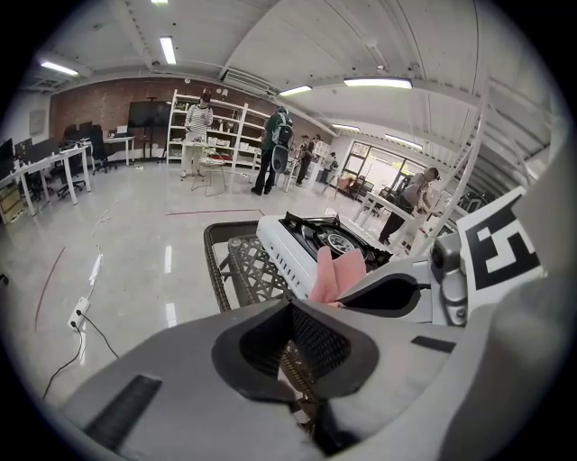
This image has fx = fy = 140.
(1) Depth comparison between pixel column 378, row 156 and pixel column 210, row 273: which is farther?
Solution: Pixel column 378, row 156
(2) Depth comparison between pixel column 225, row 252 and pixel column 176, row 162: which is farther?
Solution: Pixel column 176, row 162
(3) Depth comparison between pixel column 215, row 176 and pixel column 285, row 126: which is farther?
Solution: Pixel column 215, row 176
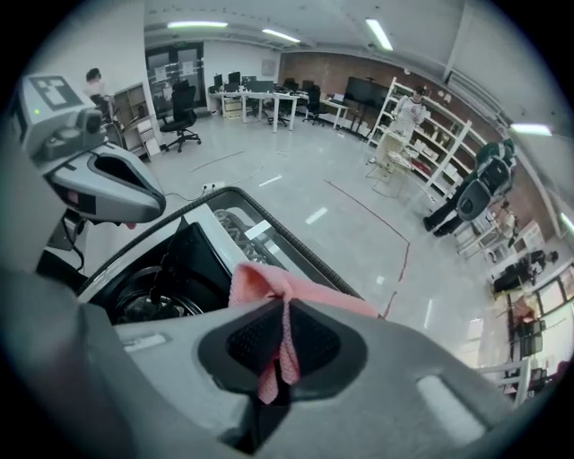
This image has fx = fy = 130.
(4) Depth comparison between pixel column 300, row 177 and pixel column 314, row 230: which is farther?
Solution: Pixel column 300, row 177
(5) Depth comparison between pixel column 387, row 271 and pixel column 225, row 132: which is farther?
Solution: Pixel column 225, row 132
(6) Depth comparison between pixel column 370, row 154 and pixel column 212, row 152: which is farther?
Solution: Pixel column 370, row 154
